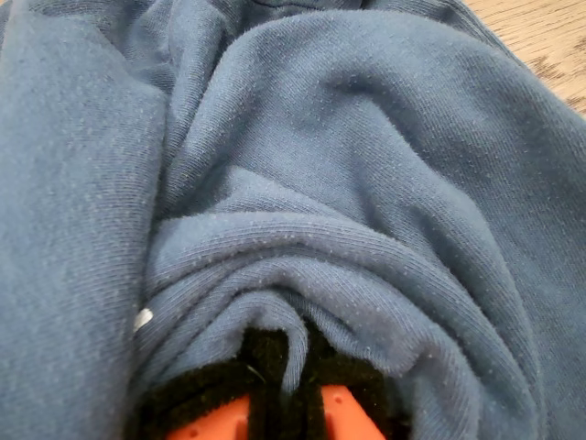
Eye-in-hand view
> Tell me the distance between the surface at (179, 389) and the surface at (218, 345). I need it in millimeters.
Around 12mm.
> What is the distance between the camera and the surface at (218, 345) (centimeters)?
Depth: 8.3cm.
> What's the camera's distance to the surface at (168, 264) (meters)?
Approximately 0.079m.
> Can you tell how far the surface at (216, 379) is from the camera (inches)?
Looks like 3.1in.
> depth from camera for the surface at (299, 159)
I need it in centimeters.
Roughly 9.6cm.
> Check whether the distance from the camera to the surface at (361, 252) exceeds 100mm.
no
